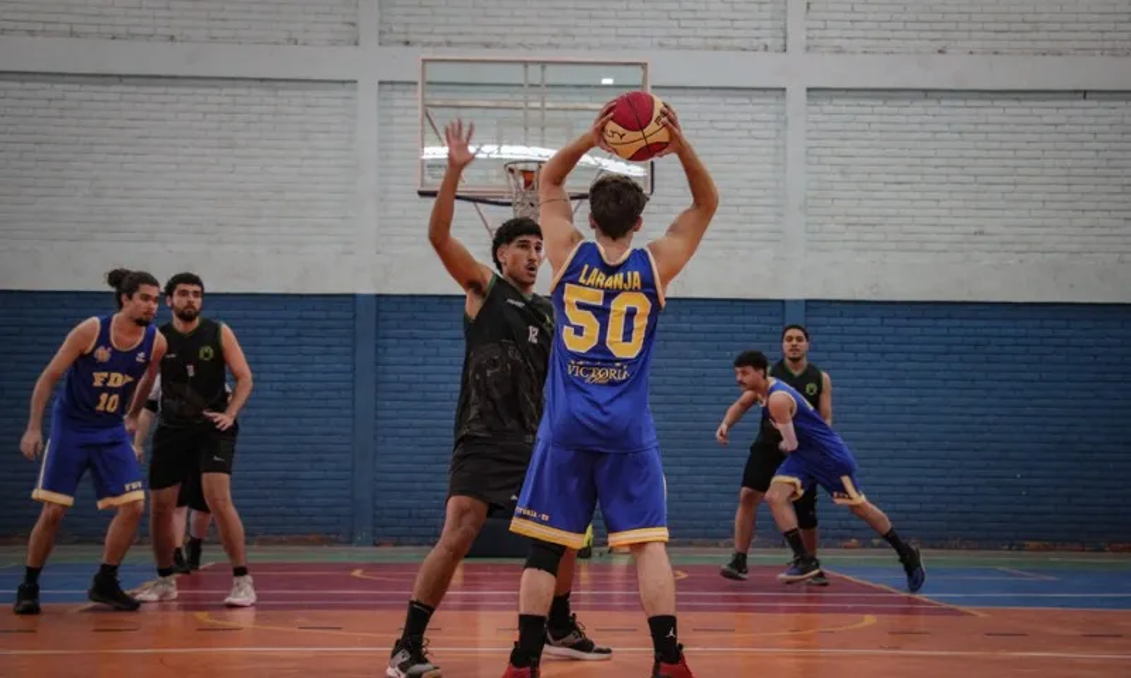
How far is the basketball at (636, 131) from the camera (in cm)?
561.3
